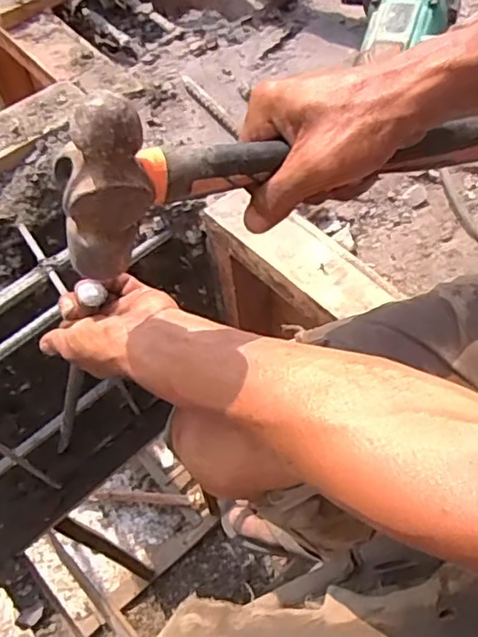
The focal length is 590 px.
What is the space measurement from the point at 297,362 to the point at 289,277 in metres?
0.236

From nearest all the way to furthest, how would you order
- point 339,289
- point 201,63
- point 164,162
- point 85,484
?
point 164,162 → point 339,289 → point 201,63 → point 85,484

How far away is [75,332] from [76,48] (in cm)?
47.9

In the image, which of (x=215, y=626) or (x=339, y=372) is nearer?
(x=339, y=372)

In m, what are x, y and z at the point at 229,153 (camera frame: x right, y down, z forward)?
(-0.005, -0.093, 0.337)

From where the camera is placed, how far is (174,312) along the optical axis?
0.416m

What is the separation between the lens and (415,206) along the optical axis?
63.3 cm

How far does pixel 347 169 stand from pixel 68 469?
2.176ft

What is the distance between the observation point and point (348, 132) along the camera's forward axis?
0.325 m

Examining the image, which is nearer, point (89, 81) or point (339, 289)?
point (339, 289)

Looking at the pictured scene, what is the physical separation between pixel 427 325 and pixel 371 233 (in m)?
0.215

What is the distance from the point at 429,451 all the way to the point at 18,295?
483 millimetres

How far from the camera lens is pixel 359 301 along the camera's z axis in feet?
1.821

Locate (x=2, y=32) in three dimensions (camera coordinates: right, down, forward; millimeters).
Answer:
(-302, -366, 778)

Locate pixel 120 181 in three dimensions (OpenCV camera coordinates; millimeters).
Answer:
(-59, -69, 301)

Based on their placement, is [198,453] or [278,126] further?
[198,453]

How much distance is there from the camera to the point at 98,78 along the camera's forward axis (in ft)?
2.392

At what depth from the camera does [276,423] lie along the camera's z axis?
0.326 meters

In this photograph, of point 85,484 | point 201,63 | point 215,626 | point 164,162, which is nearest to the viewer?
point 164,162

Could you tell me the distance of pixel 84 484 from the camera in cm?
86.9

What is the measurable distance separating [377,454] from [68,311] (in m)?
0.277

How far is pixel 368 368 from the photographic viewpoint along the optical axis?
0.324 m

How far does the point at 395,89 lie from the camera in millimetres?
323
